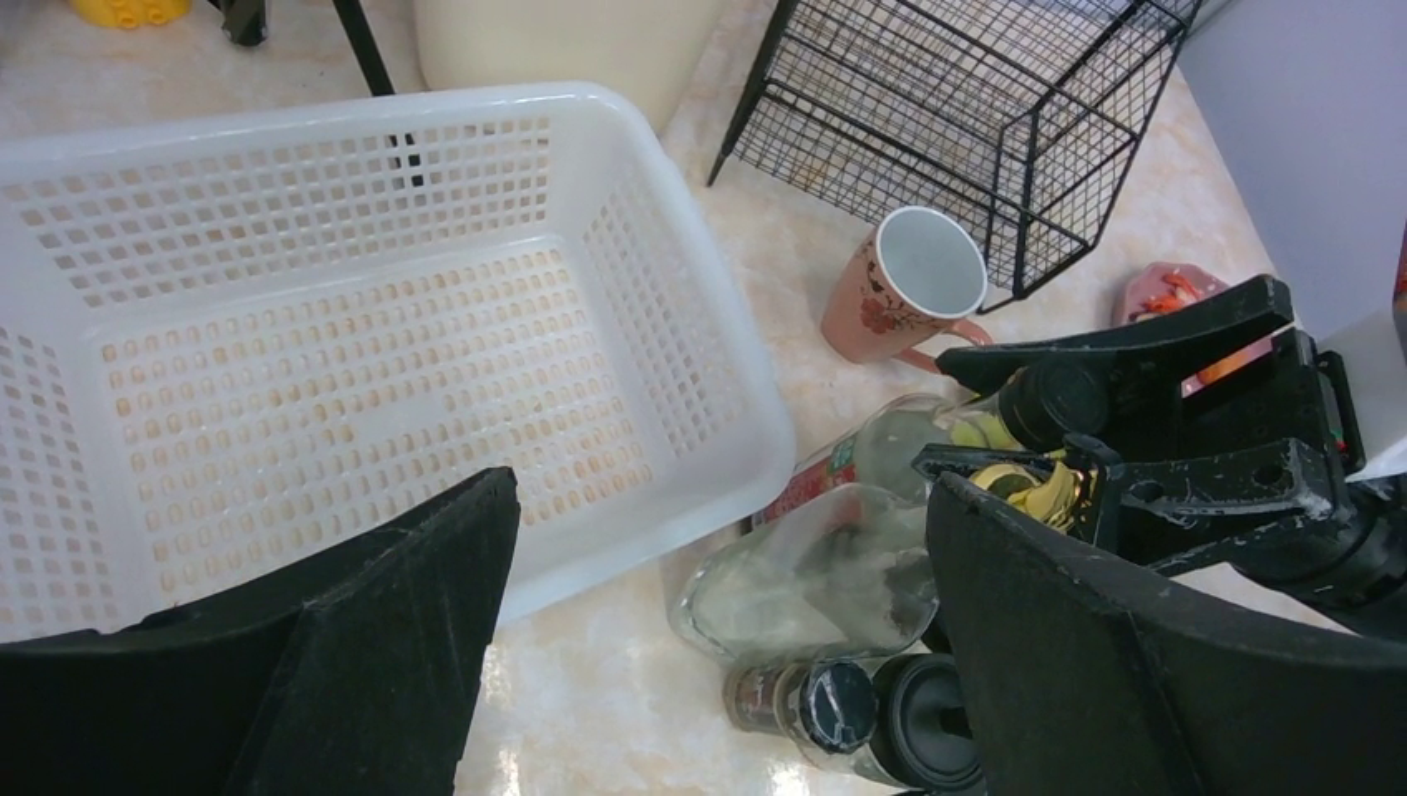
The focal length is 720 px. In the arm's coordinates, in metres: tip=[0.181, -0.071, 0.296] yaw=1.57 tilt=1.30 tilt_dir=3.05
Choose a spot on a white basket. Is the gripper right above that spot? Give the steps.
White basket: at (354, 299)
Going straight down, the gripper lands at: (556, 628)
Error right in the image ~ -0.136 m
Error up in the image ~ 0.182 m
Image right, in the arm's axes = (cos(yaw), sin(yaw)) = (cos(1.57), sin(1.57)) = (0.001, 1.000)
Image up, in the arm's axes = (-sin(yaw), cos(yaw)) = (-1.000, 0.001)
Move = error right * image right + error up * image up = -0.136 * (0.001, 1.000) + 0.182 * (-1.000, 0.001) = (-0.182, -0.136) m
Target = tip + move = (0.181, -0.071) + (-0.182, -0.136) = (-0.001, -0.207) m
Distance to move = sqrt((-0.182)**2 + (-0.136)**2) = 0.227 m
Lined up (within 0.02 m)? 0.227 >= 0.02, so no
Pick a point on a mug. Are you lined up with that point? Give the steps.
Mug: at (939, 266)
Going straight down, the gripper lands at: (556, 628)
Error right in the image ~ 0.222 m
Error up in the image ~ 0.230 m
Image right, in the arm's axes = (cos(yaw), sin(yaw)) = (cos(1.57), sin(1.57)) = (0.001, 1.000)
Image up, in the arm's axes = (-sin(yaw), cos(yaw)) = (-1.000, 0.001)
Move = error right * image right + error up * image up = 0.222 * (0.001, 1.000) + 0.230 * (-1.000, 0.001) = (-0.230, 0.222) m
Target = tip + move = (0.181, -0.071) + (-0.230, 0.222) = (-0.049, 0.151) m
Distance to move = sqrt((-0.230)**2 + 0.222**2) = 0.320 m
Lined up (within 0.02 m)? 0.320 >= 0.02, so no
